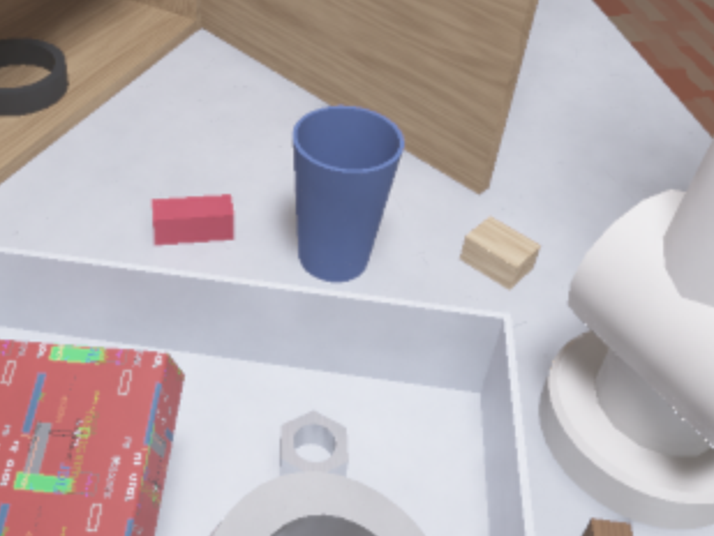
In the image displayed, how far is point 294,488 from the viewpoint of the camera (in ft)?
1.212

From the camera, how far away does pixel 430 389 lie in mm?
566

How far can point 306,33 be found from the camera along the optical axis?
0.758 meters

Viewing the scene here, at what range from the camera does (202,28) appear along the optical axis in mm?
869

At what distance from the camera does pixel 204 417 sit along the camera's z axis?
530 mm

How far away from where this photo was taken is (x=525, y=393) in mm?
578

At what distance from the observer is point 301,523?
372mm
